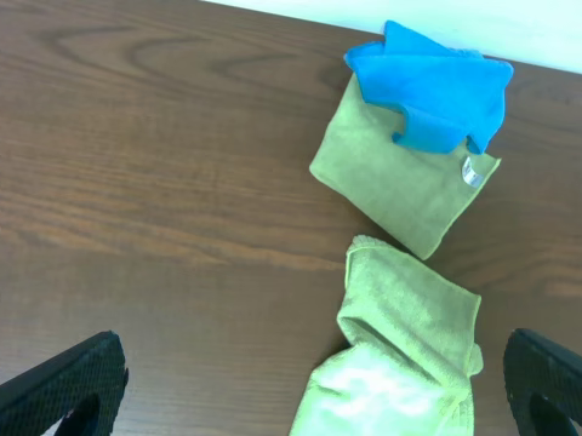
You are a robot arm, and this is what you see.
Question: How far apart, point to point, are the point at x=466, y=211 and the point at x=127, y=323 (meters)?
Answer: 0.395

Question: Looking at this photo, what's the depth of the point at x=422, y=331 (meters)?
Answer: 0.388

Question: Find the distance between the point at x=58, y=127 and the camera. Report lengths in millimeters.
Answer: 436

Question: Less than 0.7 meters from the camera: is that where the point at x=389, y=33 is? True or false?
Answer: true

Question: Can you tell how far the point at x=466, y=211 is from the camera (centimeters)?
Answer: 47.1

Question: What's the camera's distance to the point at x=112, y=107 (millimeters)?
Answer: 453

